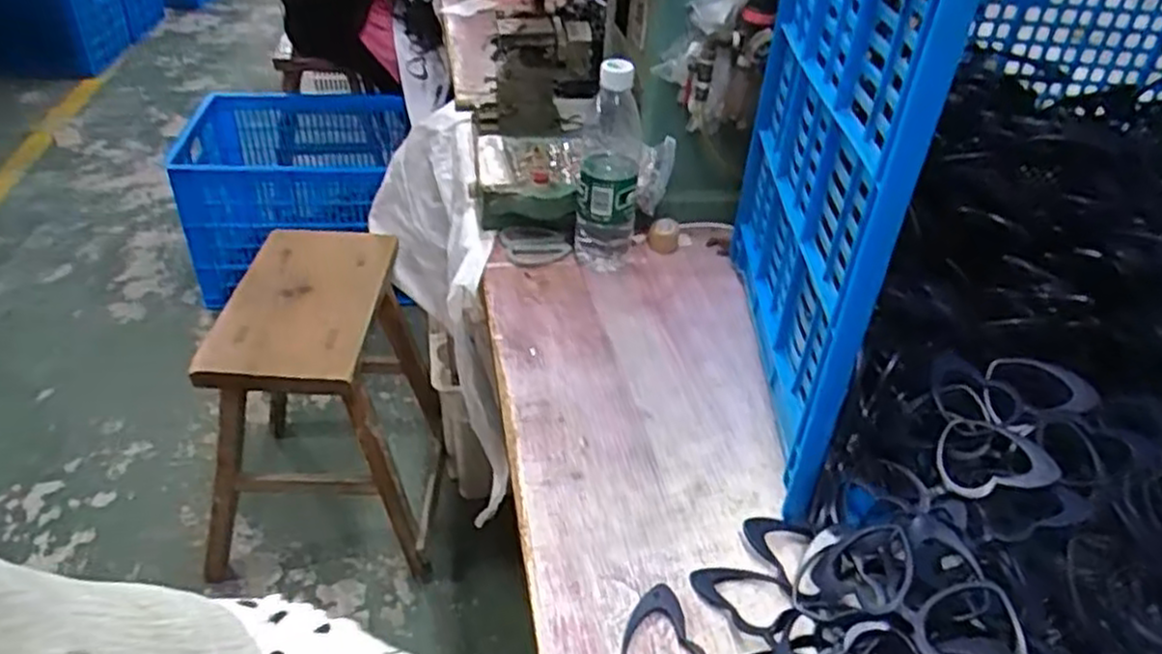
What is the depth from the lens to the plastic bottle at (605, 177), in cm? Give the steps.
Edge pixels: (621, 58), (603, 272)
Actual size across the view ≈ 23.3 cm
Apparent size = √((621 − 603)² + (272 − 58)²) = 215 px
Focal length ≈ 770 px
Depth = focal length × actual size / apparent size = 770 × 23.3 / 215 = 83.4 cm
